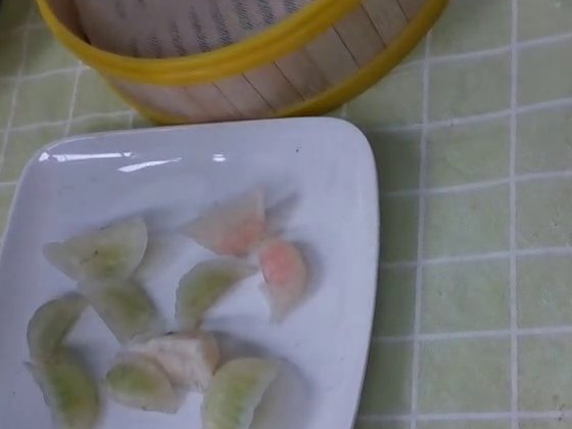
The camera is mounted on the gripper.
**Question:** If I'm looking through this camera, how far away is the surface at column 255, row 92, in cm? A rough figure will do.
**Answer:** 50 centimeters

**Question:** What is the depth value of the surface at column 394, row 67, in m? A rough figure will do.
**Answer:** 0.52 meters

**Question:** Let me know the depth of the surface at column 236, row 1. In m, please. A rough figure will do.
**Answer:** 0.55 meters

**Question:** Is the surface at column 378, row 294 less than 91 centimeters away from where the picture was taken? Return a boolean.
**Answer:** True

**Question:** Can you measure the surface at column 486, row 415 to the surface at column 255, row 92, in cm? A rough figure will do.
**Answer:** 21 centimeters

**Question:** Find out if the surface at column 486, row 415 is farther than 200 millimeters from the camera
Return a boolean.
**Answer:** True

